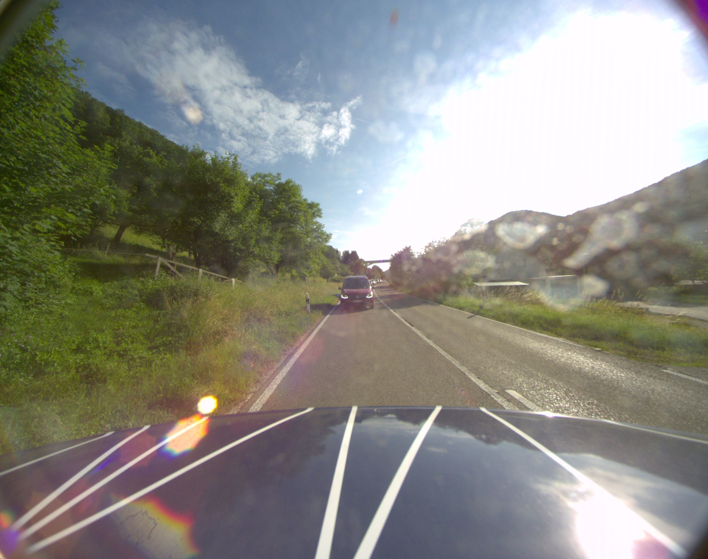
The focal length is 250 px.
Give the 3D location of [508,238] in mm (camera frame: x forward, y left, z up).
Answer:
(36168, -22267, 6401)

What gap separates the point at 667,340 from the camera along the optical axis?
5.71 metres

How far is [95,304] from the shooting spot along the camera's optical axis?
7.39 metres

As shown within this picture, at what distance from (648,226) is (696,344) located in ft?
132

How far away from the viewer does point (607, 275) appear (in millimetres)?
32453

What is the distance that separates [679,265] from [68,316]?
52.6 m

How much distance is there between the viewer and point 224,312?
8.11 m

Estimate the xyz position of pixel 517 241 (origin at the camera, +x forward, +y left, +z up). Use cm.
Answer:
(3583, -2331, 592)

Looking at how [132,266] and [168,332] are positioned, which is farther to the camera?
[132,266]

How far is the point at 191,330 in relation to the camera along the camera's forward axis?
21.7 ft

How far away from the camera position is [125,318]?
21.4 ft

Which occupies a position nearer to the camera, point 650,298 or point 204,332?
point 204,332

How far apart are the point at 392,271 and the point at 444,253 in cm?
3385

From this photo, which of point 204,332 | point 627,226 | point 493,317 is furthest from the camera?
point 627,226

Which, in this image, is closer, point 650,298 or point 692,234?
point 650,298

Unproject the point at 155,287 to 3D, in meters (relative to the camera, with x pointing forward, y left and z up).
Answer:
(9.46, 7.63, -0.20)

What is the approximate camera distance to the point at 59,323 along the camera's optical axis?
5.56 metres

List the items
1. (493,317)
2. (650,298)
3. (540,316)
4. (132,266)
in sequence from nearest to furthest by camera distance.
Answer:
(540,316) → (493,317) → (132,266) → (650,298)

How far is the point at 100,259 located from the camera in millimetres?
13702

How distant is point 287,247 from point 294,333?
21.5 m

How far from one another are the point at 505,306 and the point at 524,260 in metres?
32.3

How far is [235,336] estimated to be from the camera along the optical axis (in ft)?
22.0

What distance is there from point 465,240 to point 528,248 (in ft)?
59.1
